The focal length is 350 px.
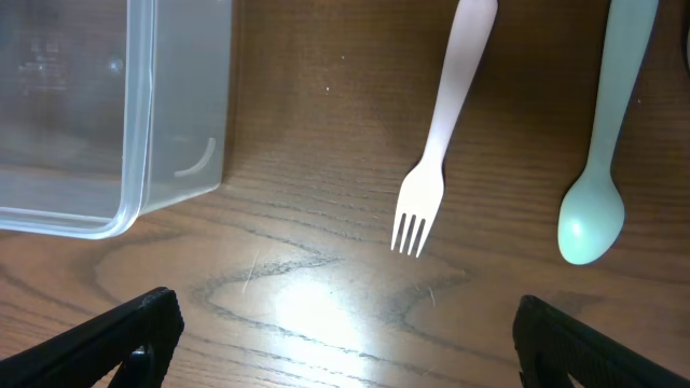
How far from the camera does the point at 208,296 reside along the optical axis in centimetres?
25.0

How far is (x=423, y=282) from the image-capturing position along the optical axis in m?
0.23

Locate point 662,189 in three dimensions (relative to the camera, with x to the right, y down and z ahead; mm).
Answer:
(182, -2, 197)

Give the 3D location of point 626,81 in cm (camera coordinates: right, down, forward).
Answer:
(15.7, -6.2, 19.1)

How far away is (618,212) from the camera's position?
19.8 cm

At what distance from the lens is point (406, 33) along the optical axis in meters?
0.21

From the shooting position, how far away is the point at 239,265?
0.24 meters

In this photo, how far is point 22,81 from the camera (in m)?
0.25

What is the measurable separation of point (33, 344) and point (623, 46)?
1.511ft

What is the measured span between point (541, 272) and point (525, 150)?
0.07 metres

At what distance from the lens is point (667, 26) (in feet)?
0.62

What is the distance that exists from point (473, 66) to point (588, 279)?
0.477 ft

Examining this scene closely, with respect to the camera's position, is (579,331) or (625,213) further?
(625,213)

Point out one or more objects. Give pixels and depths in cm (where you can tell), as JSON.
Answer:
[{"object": "pale green spoon", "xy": [598, 194], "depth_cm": 19.8}, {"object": "container", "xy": [181, 108]}, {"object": "pink fork", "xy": [438, 162], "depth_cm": 21.3}]

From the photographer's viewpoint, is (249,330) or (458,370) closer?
(458,370)

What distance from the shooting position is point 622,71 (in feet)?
0.63

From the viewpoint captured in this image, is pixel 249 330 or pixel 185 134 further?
pixel 249 330

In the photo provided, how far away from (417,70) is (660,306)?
0.20 meters
